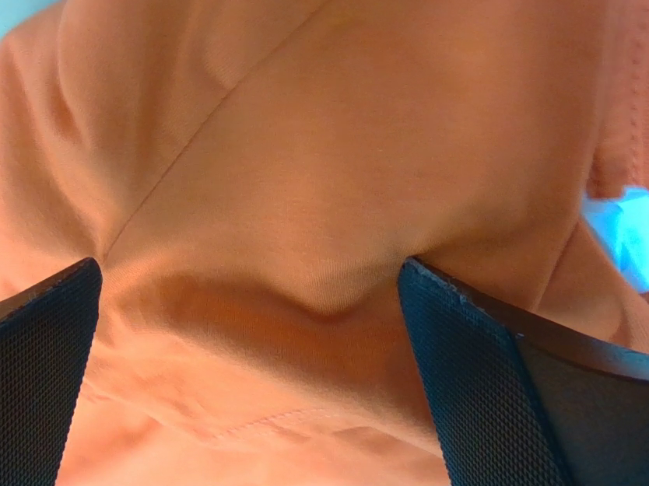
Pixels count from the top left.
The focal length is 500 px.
Operator: How far is the small white label at (621, 234) from the end of the gripper fingers? (Unit: inches)
Robot: Distance is 3.7 in.
